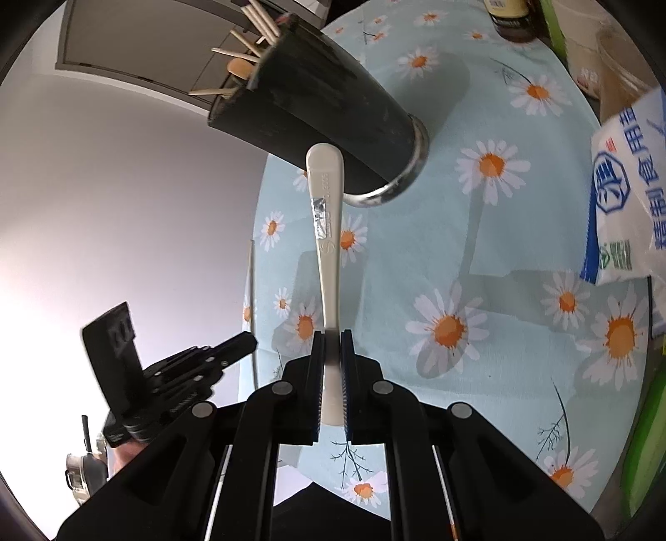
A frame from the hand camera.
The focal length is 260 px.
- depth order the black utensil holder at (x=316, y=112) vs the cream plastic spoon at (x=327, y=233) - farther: black utensil holder
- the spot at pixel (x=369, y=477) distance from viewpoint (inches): 7.1
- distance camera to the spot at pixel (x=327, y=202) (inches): 4.5
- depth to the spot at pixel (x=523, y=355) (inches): 4.9
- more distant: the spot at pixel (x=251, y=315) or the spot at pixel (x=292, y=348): spot at pixel (x=251, y=315)
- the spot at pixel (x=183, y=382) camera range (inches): 6.8
